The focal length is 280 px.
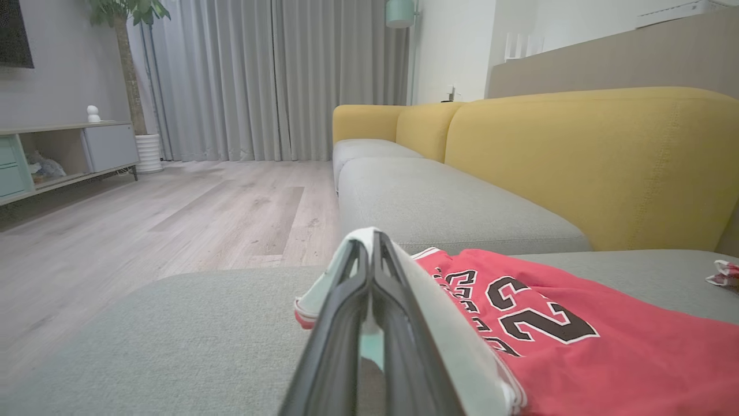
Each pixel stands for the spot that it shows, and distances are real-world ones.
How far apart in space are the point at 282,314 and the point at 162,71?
12.813ft

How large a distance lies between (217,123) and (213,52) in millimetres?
765

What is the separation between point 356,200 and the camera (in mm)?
900

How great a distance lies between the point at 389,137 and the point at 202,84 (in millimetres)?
2247

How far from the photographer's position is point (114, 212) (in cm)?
166.1

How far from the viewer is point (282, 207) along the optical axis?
6.061 ft

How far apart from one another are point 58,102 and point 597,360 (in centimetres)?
320.8

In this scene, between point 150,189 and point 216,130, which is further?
point 216,130

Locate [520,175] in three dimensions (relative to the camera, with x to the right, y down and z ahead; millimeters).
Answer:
(533, -161, 992)

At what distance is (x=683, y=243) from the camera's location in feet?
2.047

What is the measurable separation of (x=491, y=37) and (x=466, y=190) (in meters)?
1.332

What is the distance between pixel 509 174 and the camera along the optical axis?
105.9cm

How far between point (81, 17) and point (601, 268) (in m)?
3.650

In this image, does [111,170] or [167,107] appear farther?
[167,107]

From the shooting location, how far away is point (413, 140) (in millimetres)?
2181

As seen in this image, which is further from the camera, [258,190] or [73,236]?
[258,190]

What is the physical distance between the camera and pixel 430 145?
1.823 m

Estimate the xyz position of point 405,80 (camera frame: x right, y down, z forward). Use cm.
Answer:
(43.4, -172.4, 345.3)

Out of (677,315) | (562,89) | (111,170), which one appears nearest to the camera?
(677,315)

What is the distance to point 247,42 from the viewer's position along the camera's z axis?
3061 mm

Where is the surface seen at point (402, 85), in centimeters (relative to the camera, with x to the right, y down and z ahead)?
(39.9, -167.3, 346.6)

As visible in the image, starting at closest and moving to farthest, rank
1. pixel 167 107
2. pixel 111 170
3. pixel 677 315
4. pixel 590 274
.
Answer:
pixel 677 315 → pixel 590 274 → pixel 111 170 → pixel 167 107

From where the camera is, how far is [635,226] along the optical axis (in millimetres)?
629
